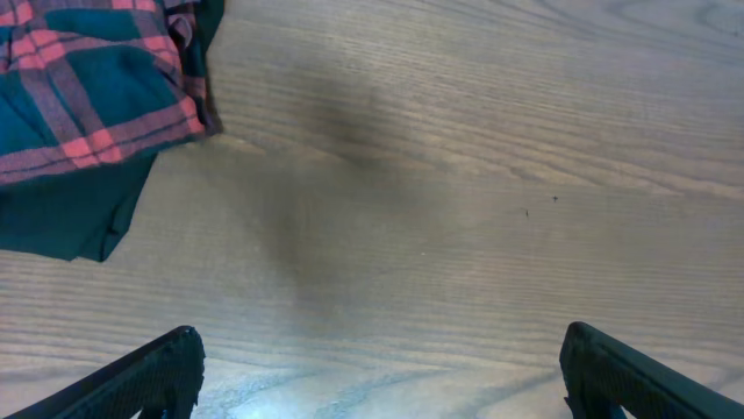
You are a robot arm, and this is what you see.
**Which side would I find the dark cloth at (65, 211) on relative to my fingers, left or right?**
left

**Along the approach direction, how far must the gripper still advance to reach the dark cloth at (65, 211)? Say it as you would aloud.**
seven inches

